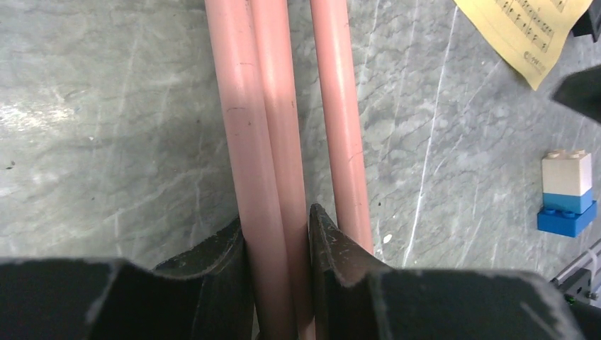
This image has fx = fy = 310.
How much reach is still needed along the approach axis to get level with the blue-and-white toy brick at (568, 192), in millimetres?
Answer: 104
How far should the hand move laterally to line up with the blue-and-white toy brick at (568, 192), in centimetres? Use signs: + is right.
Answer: +28.4
